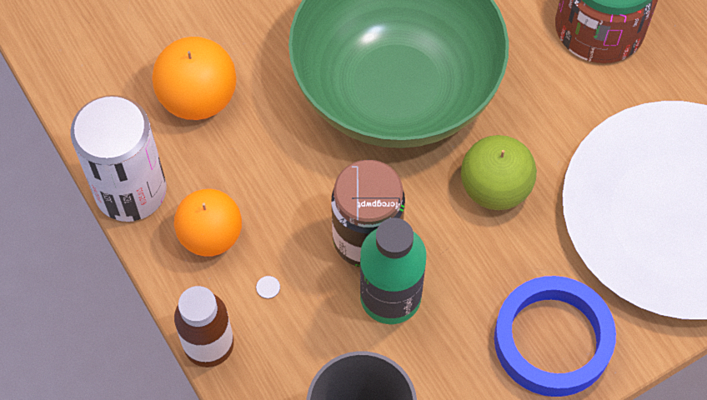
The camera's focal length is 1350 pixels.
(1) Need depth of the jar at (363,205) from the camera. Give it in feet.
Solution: The depth is 3.7ft.
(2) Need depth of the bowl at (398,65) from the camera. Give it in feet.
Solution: The depth is 4.2ft.
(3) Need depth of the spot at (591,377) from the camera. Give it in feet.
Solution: The depth is 3.7ft.
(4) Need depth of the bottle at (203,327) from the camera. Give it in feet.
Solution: The depth is 3.6ft.
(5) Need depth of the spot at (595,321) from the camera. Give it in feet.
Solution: The depth is 3.8ft.
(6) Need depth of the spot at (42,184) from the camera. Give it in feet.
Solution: The depth is 7.5ft.
